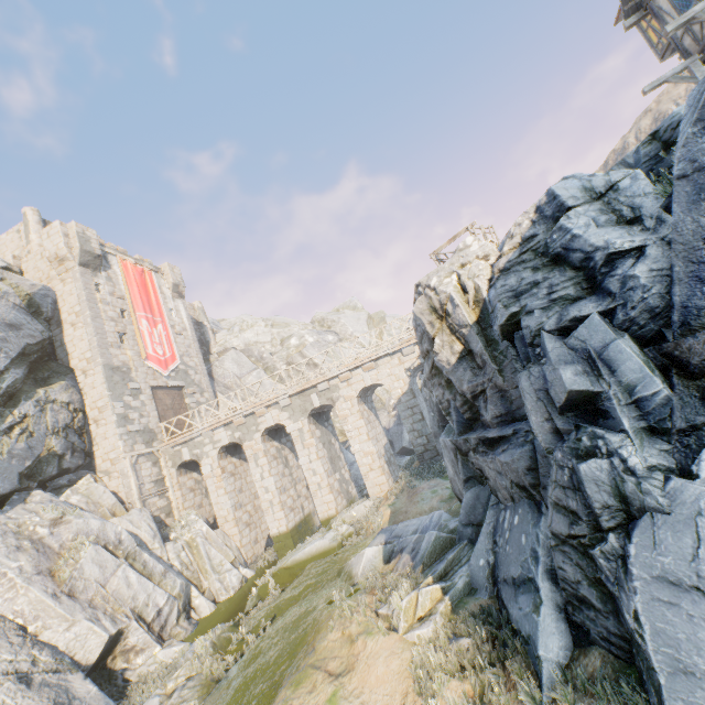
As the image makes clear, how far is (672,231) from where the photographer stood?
4910mm

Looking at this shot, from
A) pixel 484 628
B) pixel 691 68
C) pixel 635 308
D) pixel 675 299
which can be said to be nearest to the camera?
pixel 675 299

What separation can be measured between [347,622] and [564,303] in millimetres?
8313

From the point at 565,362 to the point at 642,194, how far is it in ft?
10.9

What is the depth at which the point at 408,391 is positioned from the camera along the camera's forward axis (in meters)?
18.0

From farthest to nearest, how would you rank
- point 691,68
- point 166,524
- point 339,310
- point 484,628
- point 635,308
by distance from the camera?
point 339,310 > point 166,524 > point 691,68 > point 484,628 > point 635,308

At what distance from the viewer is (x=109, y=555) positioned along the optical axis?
546 inches

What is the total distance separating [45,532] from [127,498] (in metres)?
5.15

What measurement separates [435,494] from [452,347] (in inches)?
279

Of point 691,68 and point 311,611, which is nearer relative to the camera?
point 311,611

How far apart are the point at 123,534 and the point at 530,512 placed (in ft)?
54.0

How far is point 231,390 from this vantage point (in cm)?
3161

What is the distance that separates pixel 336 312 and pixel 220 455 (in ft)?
88.9

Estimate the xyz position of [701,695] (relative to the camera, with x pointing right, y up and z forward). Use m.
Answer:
(3.44, -3.39, 3.48)

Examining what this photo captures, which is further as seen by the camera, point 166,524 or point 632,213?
point 166,524

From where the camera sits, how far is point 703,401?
436cm

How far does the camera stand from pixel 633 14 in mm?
12875

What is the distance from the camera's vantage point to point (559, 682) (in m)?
4.88

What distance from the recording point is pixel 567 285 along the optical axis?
20.5 ft

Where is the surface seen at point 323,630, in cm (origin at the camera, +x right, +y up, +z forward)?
(-69, -658, 834)

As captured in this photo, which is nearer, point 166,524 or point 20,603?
point 20,603

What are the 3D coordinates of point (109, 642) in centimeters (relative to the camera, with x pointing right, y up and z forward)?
(-833, -996, 1209)

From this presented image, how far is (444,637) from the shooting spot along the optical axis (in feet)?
22.4
